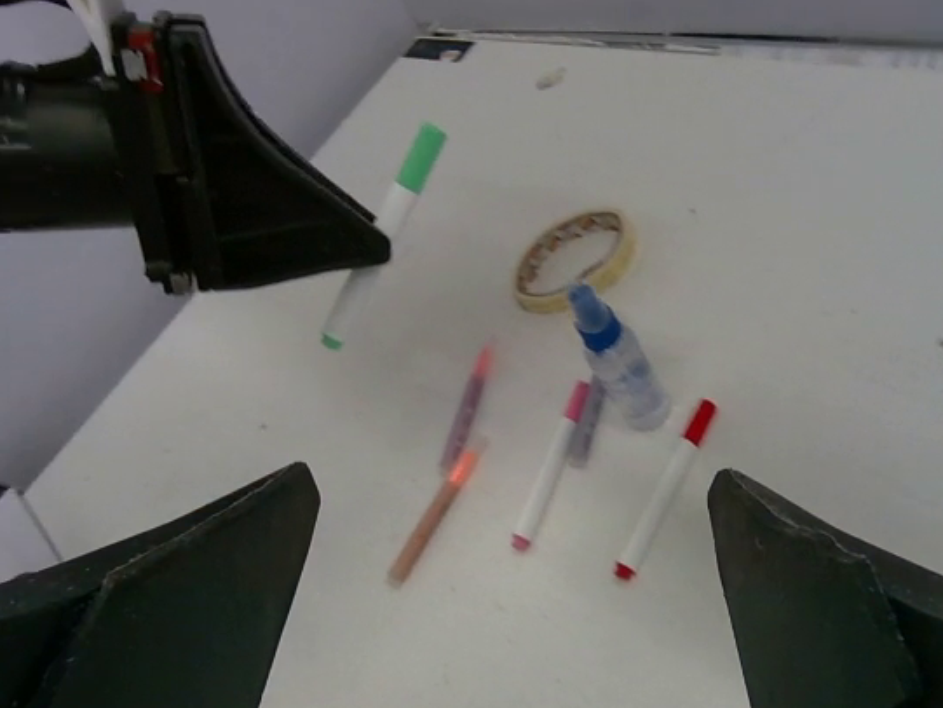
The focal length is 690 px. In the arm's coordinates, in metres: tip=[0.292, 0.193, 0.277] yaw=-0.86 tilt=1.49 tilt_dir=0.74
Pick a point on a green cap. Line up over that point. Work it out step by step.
Green cap: at (426, 149)
Spot straight below the gripper: (731, 702)
Gap right in the image ≈ -0.067 m
Gap up in the image ≈ 0.203 m
Image right, in the arm's axes = (cos(yaw), sin(yaw)) = (cos(-0.86), sin(-0.86)) = (0.652, -0.758)
Image up, in the arm's axes = (-sin(yaw), cos(yaw)) = (0.758, 0.652)
Move = gap right × image right + gap up × image up = -0.067 × (0.652, -0.758) + 0.203 × (0.758, 0.652) = (0.110, 0.183) m
Target = tip + move = (0.292, 0.193) + (0.110, 0.183) = (0.402, 0.376) m
Distance to move = √(0.110² + 0.183²) = 0.214 m
Lined up before the move (within 0.02 m)? 0.214 ≥ 0.02, so no
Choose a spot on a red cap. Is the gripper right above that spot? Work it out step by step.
Red cap: at (705, 414)
Spot straight below the gripper: (731, 702)
Gap right in the image ≈ 0.011 m, ignoring height (the point only appears left of the landing spot because of the viewpoint)
Gap up in the image ≈ 0.167 m
Image right, in the arm's axes = (cos(yaw), sin(yaw)) = (cos(-0.86), sin(-0.86)) = (0.652, -0.758)
Image up, in the arm's axes = (-sin(yaw), cos(yaw)) = (0.758, 0.652)
Move = gap right × image right + gap up × image up = 0.011 × (0.652, -0.758) + 0.167 × (0.758, 0.652) = (0.134, 0.101) m
Target = tip + move = (0.292, 0.193) + (0.134, 0.101) = (0.426, 0.294) m
Distance to move = √(0.134² + 0.101²) = 0.168 m
Lined up (within 0.02 m)? 0.168 ≥ 0.02, so no
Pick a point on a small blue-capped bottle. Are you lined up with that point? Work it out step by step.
Small blue-capped bottle: at (616, 358)
Spot straight below the gripper: (731, 702)
Gap right in the image ≈ -0.022 m
Gap up in the image ≈ 0.167 m
Image right, in the arm's axes = (cos(yaw), sin(yaw)) = (cos(-0.86), sin(-0.86)) = (0.652, -0.758)
Image up, in the arm's axes = (-sin(yaw), cos(yaw)) = (0.758, 0.652)
Move = gap right × image right + gap up × image up = -0.022 × (0.652, -0.758) + 0.167 × (0.758, 0.652) = (0.112, 0.126) m
Target = tip + move = (0.292, 0.193) + (0.112, 0.126) = (0.404, 0.319) m
Distance to move = √(0.112² + 0.126²) = 0.169 m
Lined up (within 0.02 m)? 0.169 ≥ 0.02, so no
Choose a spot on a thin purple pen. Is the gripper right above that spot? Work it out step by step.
Thin purple pen: at (473, 396)
Spot straight below the gripper: (731, 702)
Gap right in the image ≈ -0.156 m
Gap up in the image ≈ 0.224 m
Image right, in the arm's axes = (cos(yaw), sin(yaw)) = (cos(-0.86), sin(-0.86)) = (0.652, -0.758)
Image up, in the arm's axes = (-sin(yaw), cos(yaw)) = (0.758, 0.652)
Move = gap right × image right + gap up × image up = -0.156 × (0.652, -0.758) + 0.224 × (0.758, 0.652) = (0.068, 0.264) m
Target = tip + move = (0.292, 0.193) + (0.068, 0.264) = (0.360, 0.457) m
Distance to move = √(0.068² + 0.264²) = 0.273 m
Lined up (within 0.02 m)? 0.273 ≥ 0.02, so no
